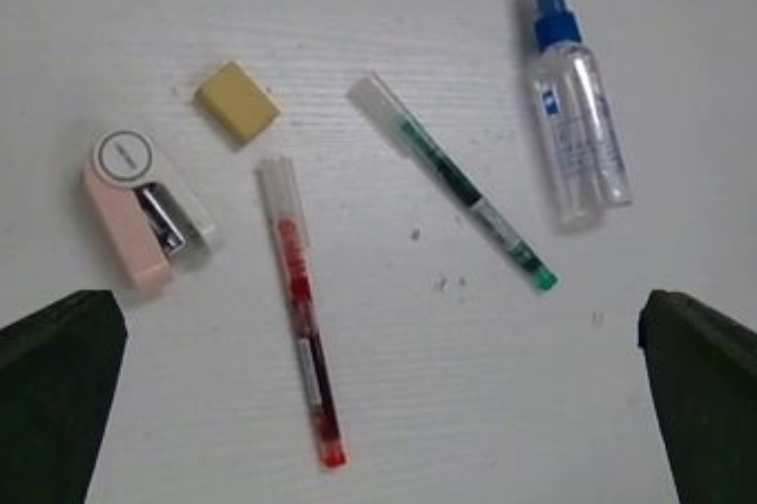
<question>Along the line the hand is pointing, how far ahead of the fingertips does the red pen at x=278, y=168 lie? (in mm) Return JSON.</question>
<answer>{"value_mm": 188}</answer>
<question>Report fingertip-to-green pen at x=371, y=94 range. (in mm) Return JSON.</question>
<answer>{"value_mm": 290}</answer>
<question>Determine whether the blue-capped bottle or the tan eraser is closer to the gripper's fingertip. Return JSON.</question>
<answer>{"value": "tan eraser"}</answer>
